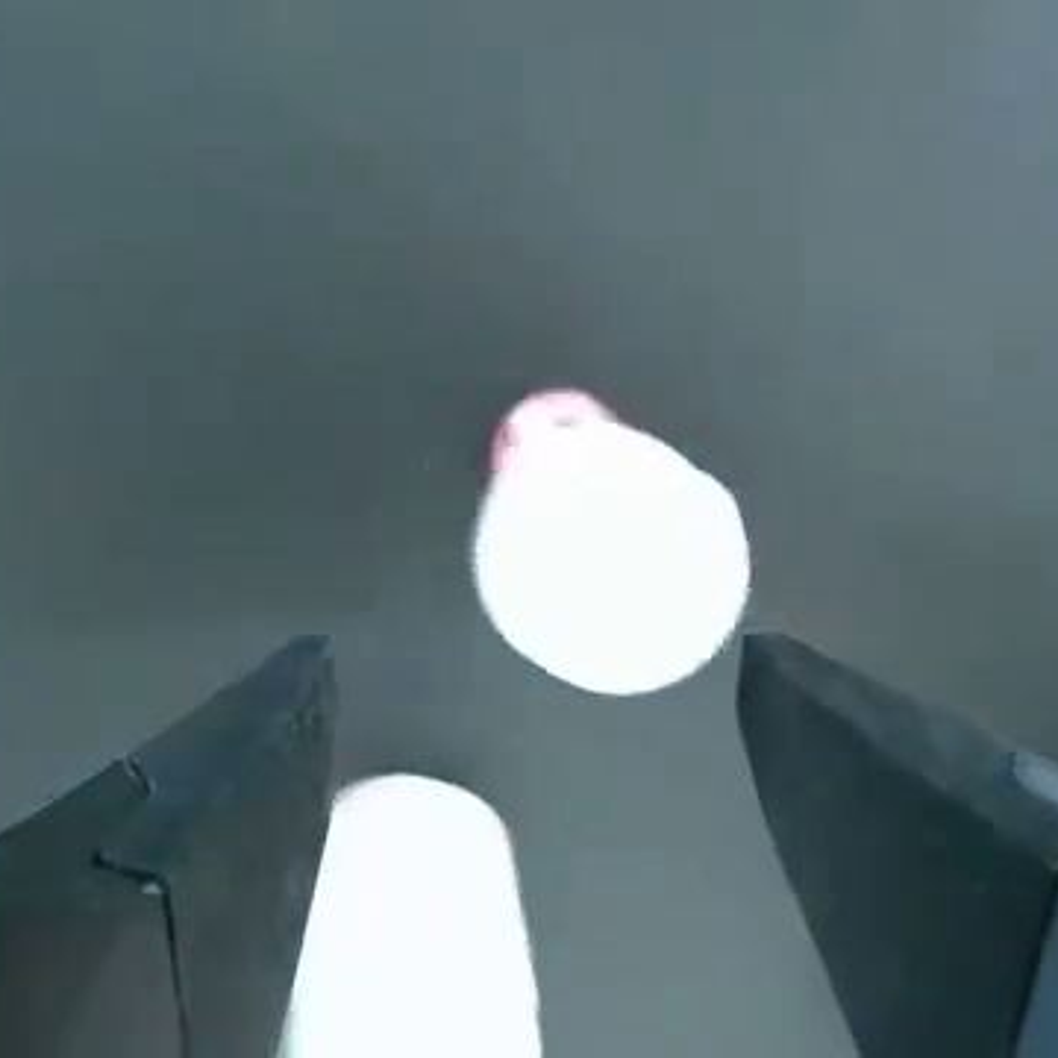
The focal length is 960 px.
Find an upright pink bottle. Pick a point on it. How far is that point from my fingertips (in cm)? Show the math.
Where the fingertips would meet: pixel (562, 687), depth ~ 10.9 cm
Upright pink bottle: pixel (609, 559), depth ~ 8.4 cm
Ahead = object depth - fingertip depth = 8.4 - 10.9 = -2.5 cm
Right of the fingertips ~ 0.2 cm
Down from the fingertips ~ -1.5 cm
Total distance = sqrt(ahead**2 + right**2 + down**2) = sqrt((-2.5)**2 + 0.2**2 + (-1.5)**2) = 2.9 cm
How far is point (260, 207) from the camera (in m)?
0.145
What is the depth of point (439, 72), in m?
0.141
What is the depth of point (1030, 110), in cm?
14.7
